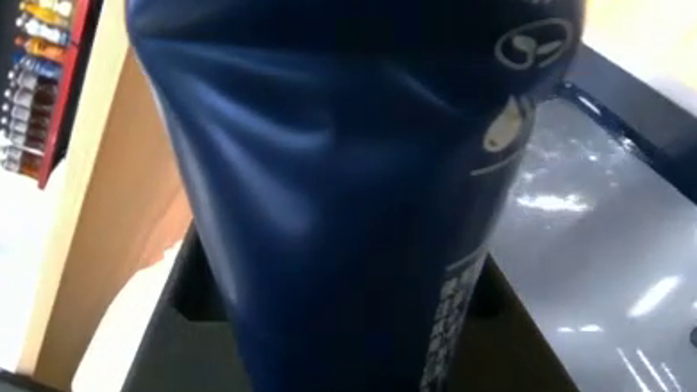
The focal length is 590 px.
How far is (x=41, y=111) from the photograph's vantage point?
2.220 meters

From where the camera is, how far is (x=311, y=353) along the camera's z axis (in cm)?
6.3

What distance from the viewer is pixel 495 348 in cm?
8.0

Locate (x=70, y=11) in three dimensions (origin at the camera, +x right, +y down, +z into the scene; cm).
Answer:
(-99.2, -65.9, 195.2)

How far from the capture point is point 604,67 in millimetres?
128

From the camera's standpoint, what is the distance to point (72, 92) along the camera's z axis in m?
2.171

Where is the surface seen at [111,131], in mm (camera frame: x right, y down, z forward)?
(-148, -40, 349)

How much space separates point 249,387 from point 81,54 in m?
2.276

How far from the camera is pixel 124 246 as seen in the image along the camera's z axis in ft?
1.593

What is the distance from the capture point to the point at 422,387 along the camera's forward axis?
0.068m

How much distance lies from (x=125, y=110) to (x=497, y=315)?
0.310 m

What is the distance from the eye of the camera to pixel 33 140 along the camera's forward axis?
90.84 inches

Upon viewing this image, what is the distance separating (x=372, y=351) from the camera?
0.063 m

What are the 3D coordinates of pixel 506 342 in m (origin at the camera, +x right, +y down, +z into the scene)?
(0.021, 0.019, 0.081)
